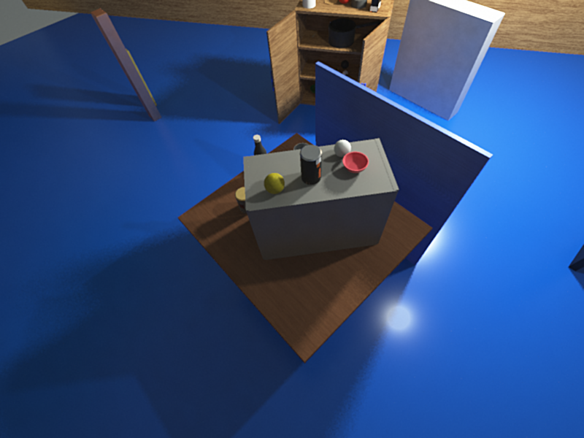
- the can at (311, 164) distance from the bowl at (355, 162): 7.9 inches.
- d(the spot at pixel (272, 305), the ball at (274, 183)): 19.8 inches.
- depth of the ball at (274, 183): 37.2 inches.
